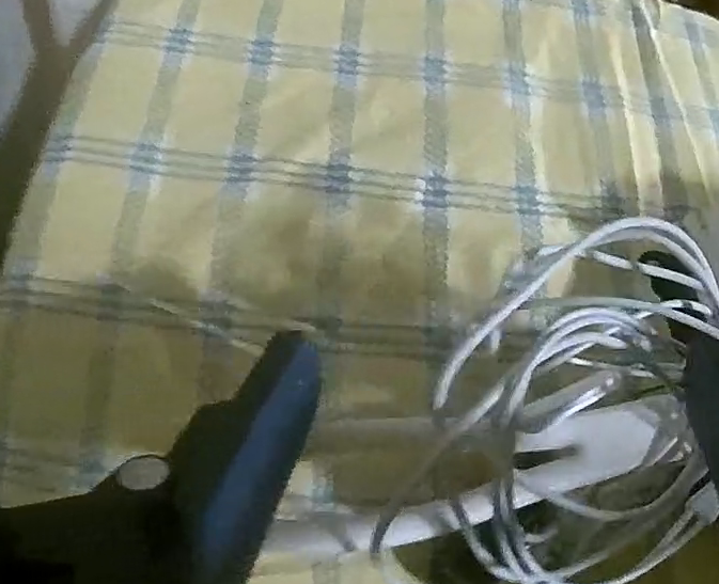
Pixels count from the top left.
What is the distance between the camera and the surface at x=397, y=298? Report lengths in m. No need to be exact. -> 0.18 m
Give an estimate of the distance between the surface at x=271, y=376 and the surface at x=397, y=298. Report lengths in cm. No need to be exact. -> 8 cm
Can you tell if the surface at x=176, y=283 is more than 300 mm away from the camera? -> no
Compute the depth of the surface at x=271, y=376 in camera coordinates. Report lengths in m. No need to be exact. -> 0.10 m
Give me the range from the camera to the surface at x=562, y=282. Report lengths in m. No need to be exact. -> 0.18 m
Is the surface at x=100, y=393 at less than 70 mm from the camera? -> no
